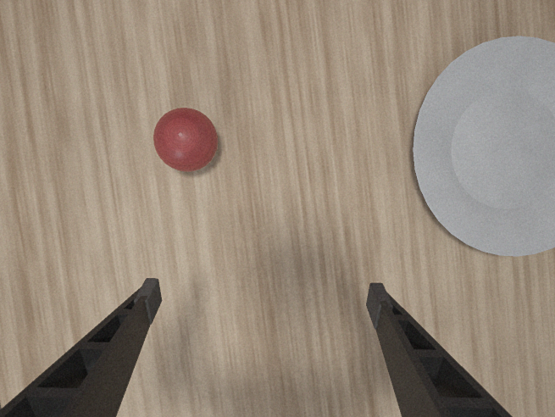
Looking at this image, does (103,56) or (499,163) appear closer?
(103,56)

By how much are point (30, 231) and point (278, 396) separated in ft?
0.740

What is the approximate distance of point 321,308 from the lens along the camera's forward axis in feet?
0.851

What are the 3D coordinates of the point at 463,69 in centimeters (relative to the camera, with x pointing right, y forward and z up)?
(13.9, 24.9, 10.4)

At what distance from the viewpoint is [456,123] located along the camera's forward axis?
25.9 centimetres

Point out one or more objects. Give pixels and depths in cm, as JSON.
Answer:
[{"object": "ball", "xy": [185, 139], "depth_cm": 20.2}, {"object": "plate", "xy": [501, 147], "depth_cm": 26.5}]

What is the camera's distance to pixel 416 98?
0.853ft

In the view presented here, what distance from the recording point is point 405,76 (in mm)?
258

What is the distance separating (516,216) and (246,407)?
0.858 feet

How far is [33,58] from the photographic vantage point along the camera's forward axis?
9.03 inches

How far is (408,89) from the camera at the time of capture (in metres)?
0.259

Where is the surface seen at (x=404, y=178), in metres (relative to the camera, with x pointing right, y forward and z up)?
(0.100, 0.262, 0.024)

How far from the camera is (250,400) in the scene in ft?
0.842

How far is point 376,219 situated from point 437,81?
11.1 centimetres

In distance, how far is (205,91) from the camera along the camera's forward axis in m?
0.243

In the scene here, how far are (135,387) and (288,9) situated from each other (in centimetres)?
31.0
